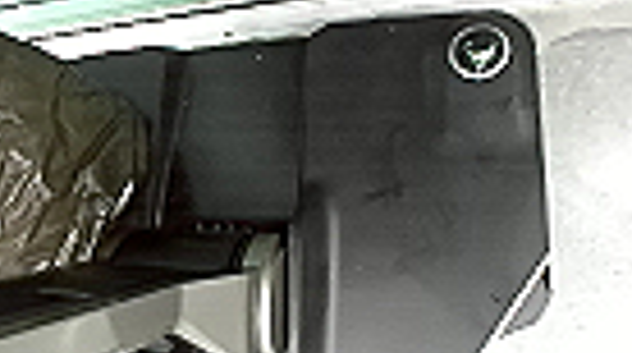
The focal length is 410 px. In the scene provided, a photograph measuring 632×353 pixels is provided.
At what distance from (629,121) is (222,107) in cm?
58.4

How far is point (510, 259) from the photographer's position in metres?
0.386

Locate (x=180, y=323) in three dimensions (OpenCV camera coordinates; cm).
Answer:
(-8.5, 9.2, 25.4)

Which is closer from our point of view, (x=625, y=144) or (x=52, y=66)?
(x=52, y=66)

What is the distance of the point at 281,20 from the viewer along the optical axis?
0.740 m

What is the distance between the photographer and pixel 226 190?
46.5 cm

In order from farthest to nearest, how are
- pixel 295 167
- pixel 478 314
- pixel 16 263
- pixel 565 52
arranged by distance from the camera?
pixel 565 52
pixel 295 167
pixel 478 314
pixel 16 263

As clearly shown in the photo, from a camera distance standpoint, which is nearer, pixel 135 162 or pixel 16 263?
pixel 16 263

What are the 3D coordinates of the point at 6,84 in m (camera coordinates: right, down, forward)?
(-0.221, -0.066, 0.284)

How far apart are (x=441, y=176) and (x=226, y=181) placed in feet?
0.759

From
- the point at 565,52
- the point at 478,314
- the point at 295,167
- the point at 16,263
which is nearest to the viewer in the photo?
the point at 16,263

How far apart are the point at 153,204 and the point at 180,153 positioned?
7.0 cm

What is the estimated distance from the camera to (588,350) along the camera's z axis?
1.814 ft

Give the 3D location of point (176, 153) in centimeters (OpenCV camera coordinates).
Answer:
(-16.6, -2.7, 48.4)

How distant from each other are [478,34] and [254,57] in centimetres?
24.9

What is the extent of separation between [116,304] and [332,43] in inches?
13.61

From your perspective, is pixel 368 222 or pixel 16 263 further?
pixel 368 222

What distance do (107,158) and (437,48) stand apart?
340 millimetres

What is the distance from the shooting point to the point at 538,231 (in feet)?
1.264

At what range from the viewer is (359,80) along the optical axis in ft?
1.446

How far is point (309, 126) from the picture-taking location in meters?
0.442

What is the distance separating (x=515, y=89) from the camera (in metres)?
0.408

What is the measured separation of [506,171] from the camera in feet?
1.309
